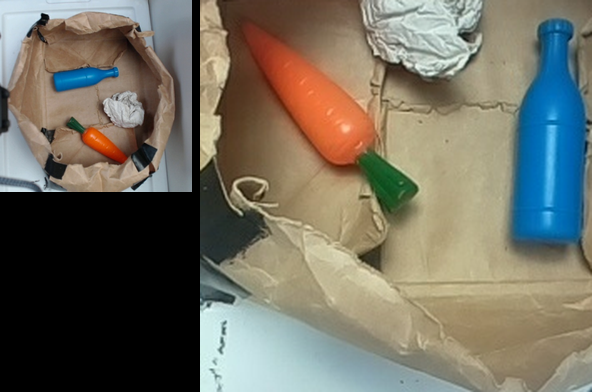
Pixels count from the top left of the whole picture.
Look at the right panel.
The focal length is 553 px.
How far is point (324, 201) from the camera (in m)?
0.28
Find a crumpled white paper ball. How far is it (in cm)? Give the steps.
Location: (419, 4)
Endpoints: (361, 5), (481, 14)
Span in pixels = √((481 - 361)² + (14 - 5)²) = 120 px
Physical span ≈ 5.8 cm
Distance from the camera = focal length × physical span / span in pixels = 553 × 5.8 / 120 = 26.7 cm
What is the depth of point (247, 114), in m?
0.29
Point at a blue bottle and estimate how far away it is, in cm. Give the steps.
Location: (551, 140)
Endpoints: (545, 242), (558, 19)
Span in pixels = √((558 - 545)² + (242 - 19)²) = 223 px
Physical span ≈ 10.9 cm
Distance from the camera = focal length × physical span / span in pixels = 553 × 10.9 / 223 = 27.0 cm
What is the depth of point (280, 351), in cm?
28.1
